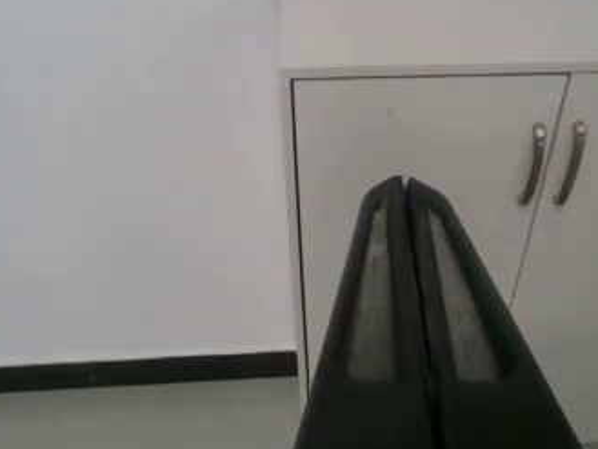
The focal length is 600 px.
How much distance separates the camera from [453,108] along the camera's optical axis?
561 millimetres

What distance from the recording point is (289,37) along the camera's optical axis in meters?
0.572

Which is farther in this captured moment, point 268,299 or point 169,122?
point 268,299

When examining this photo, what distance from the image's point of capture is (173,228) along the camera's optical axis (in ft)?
3.391

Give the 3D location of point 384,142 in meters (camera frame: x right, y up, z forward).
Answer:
(0.084, 0.080, 0.578)

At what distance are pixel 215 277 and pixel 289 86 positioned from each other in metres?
0.645

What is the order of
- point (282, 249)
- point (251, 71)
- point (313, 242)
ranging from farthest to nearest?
point (282, 249), point (251, 71), point (313, 242)

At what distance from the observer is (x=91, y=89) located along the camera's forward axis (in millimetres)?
875

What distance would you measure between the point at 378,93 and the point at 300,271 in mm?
223

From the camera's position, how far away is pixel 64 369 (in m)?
1.232

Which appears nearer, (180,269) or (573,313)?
(573,313)

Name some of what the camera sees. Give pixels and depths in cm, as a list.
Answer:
- cabinet [504,22]: 61.9 cm

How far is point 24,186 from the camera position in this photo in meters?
0.972

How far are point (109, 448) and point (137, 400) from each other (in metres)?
0.102

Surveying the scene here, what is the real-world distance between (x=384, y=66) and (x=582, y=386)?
63.7cm

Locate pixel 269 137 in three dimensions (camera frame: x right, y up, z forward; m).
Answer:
(-0.042, 0.133, 0.922)

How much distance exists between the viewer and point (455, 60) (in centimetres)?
54.0

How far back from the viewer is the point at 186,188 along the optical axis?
3.224 ft
